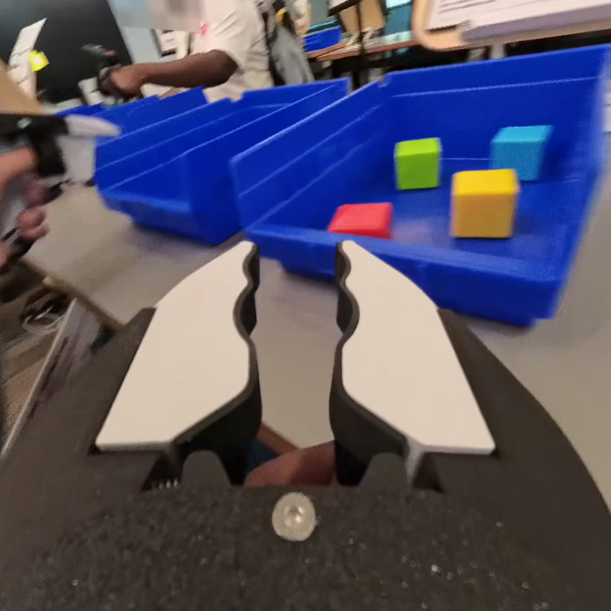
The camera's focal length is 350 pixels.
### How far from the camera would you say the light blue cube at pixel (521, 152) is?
32.2 centimeters.

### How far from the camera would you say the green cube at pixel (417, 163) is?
35.2 centimeters.

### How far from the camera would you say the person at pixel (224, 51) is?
111.2 centimeters.

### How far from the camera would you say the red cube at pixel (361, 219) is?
25.8 centimeters.

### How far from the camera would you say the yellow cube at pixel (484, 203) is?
26.1 centimeters.

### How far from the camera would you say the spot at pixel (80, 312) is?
58.4 centimeters.

